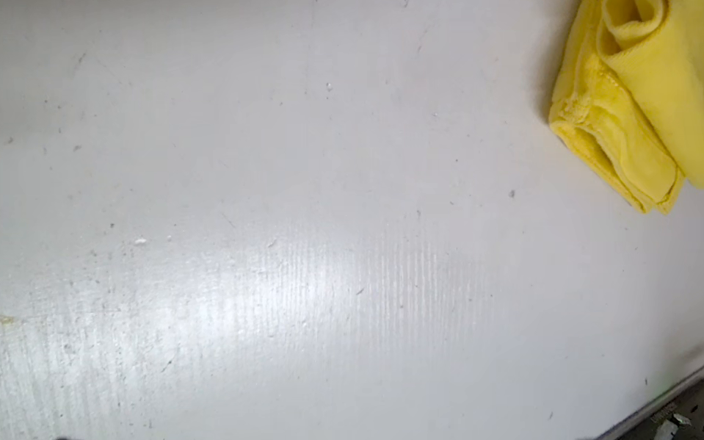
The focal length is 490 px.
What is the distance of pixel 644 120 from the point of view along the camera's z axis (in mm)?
319

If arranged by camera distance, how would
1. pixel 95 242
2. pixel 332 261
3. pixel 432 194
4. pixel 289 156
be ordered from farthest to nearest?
1. pixel 432 194
2. pixel 332 261
3. pixel 289 156
4. pixel 95 242

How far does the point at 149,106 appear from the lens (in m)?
0.17

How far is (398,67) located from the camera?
22.5 cm

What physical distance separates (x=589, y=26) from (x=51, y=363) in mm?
301

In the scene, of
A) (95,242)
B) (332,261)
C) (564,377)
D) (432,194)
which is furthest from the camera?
(564,377)

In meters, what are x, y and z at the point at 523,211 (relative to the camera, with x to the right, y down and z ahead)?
(0.104, -0.006, 0.306)

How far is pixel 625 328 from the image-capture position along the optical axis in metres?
0.42

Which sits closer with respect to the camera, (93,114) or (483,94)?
(93,114)

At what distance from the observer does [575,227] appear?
0.34 meters

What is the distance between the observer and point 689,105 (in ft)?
1.00

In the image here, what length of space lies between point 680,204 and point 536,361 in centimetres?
19.1

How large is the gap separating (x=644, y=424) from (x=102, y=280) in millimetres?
502

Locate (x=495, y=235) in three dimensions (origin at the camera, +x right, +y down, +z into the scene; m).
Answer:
(0.084, 0.007, 0.295)

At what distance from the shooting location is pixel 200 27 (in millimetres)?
172

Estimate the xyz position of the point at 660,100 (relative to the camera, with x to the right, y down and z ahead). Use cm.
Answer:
(18.1, -6.7, 29.4)

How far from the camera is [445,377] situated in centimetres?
30.2

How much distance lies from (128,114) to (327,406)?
164 millimetres

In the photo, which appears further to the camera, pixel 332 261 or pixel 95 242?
pixel 332 261

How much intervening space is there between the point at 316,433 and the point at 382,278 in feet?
0.26

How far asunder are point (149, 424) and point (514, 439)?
0.864 ft

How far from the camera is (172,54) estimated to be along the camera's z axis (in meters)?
0.17

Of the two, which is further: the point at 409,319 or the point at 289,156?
the point at 409,319
